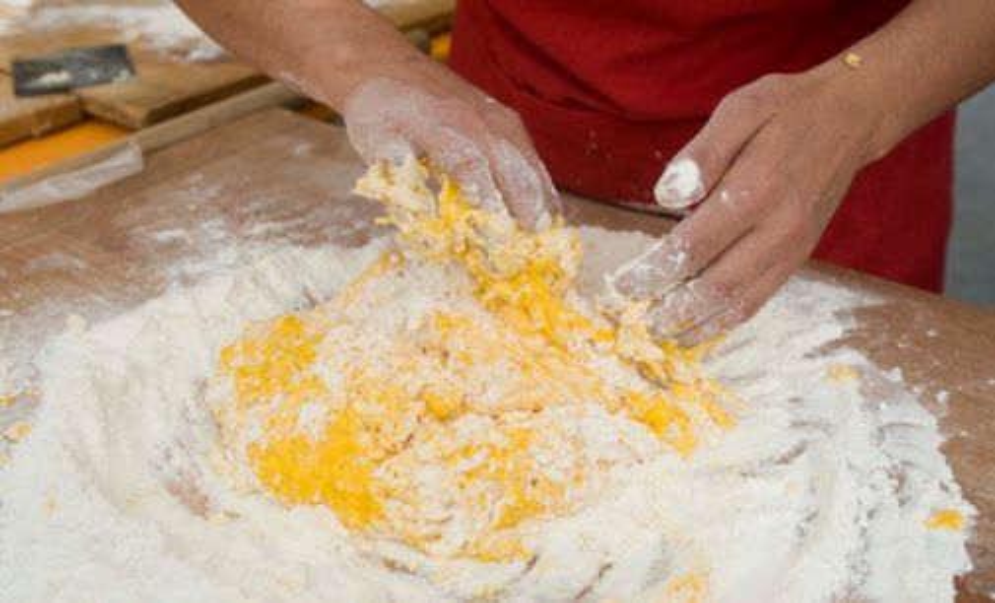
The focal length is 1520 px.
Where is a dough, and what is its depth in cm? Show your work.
Location: (456, 385)
Edges: (207, 393), (731, 397)
Span in pixels = √((731 − 207)² + (397 − 393)²) = 524 px
True span ≈ 32.0 cm
Distance = focal length × true span / span in pixels = 1520 × 32.0 / 524 = 92.8 cm
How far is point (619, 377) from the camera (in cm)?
95.1
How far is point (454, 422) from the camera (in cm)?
90.4
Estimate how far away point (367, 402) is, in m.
0.90
